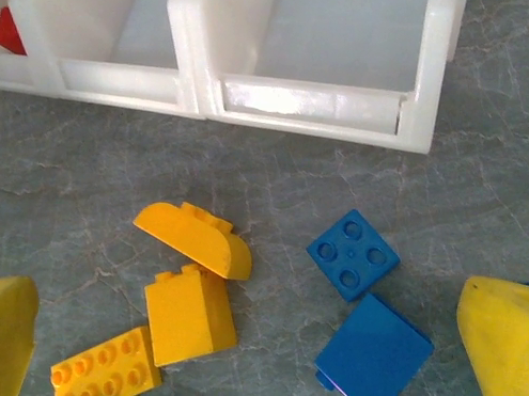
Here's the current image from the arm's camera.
[request] In the camera view, does sliding the small blue brick at (354, 256) away from the yellow brick at (187, 303) mean moving it right or left?
[reply] right
[request] If the yellow brick at (187, 303) and the blue lego at (377, 351) were swept rightward together in the camera's view, which of the blue lego at (377, 351) or the yellow brick at (187, 303) would be at the back, liable to be bumped from behind?
[reply] the yellow brick
[request] To drag a selection box from the center of the small blue brick at (354, 256) to the center of the blue lego at (377, 351) in top-origin pixel coordinates, would the y displacement be positive or negative?
[reply] positive
[request] Scanning this photo from bottom to top, which of the blue lego at (377, 351) or the small blue brick at (354, 256) do you reach last?
[reply] the small blue brick
[request] Suppose the small blue brick at (354, 256) is slid to the left in the camera's view while the gripper stays still. Relative to the gripper, is the small blue brick at (354, 256) moving toward it or away from it?
[reply] toward it
